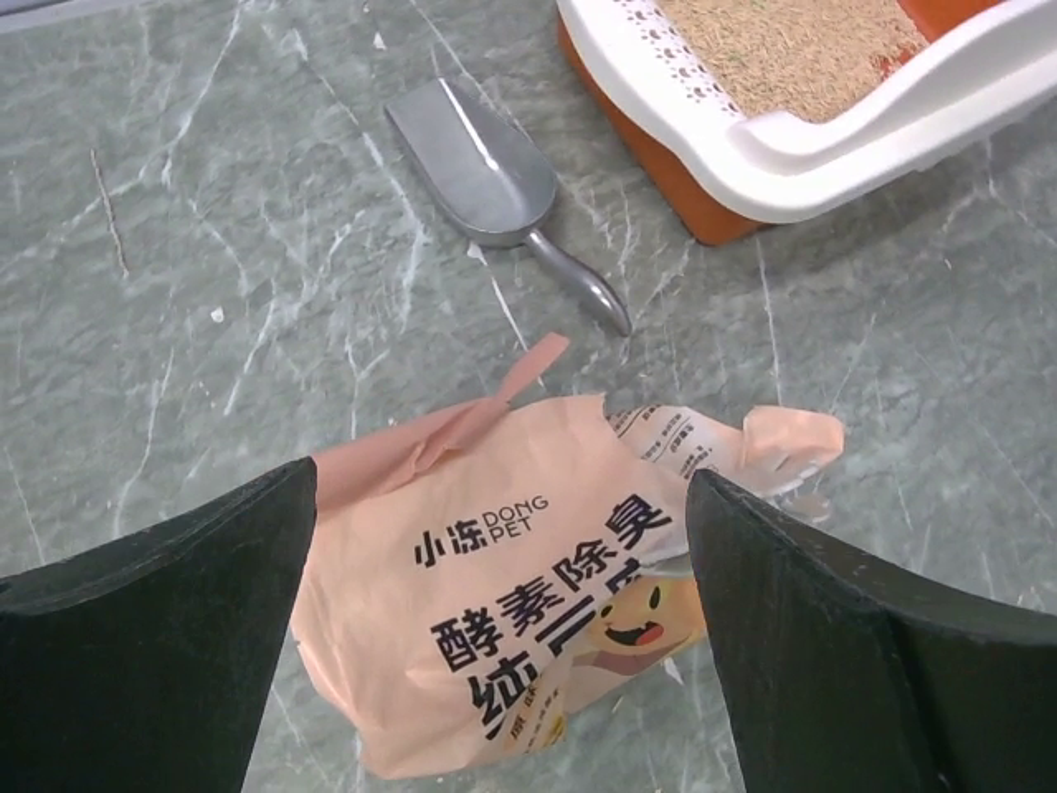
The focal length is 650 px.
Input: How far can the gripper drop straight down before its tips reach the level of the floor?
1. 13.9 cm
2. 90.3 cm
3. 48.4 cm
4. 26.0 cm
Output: 4. 26.0 cm
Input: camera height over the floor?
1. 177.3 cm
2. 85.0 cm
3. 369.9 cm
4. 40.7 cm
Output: 4. 40.7 cm
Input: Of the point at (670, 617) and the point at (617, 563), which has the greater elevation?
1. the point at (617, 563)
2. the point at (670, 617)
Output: 1. the point at (617, 563)
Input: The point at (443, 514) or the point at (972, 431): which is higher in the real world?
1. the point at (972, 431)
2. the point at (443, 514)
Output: 2. the point at (443, 514)
